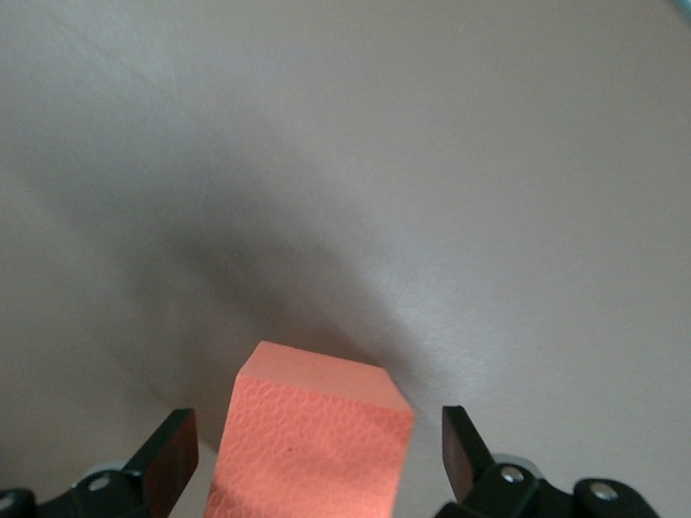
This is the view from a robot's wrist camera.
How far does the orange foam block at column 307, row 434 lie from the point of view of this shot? 13.4 centimetres
